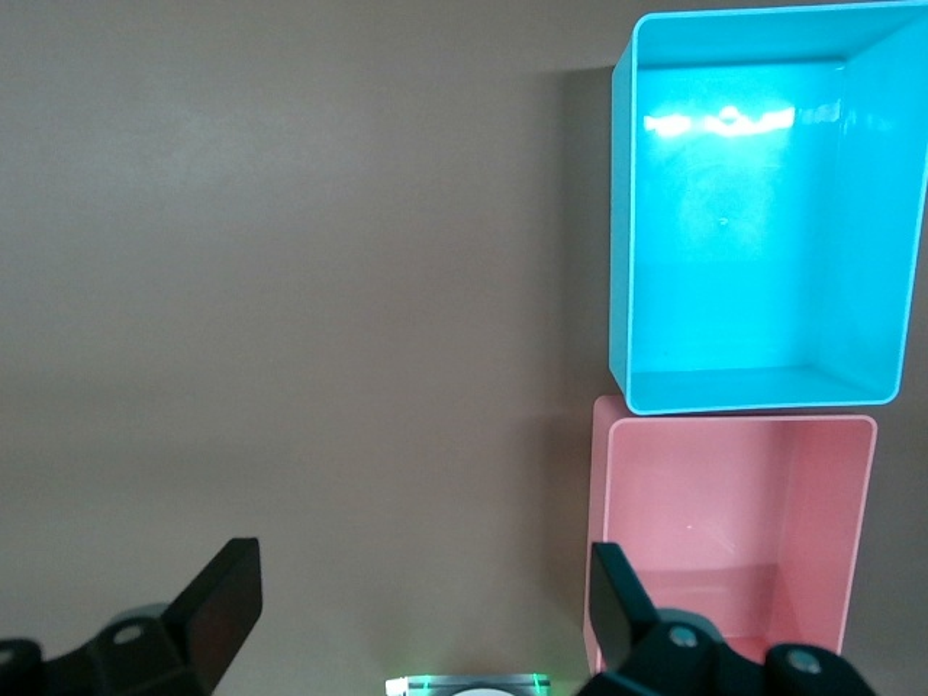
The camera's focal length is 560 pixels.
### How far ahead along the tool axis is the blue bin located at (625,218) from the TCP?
0.289 meters

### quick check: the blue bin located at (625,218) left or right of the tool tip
Right

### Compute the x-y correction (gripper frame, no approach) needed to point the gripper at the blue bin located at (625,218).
Right 0.137 meters, up 0.130 meters

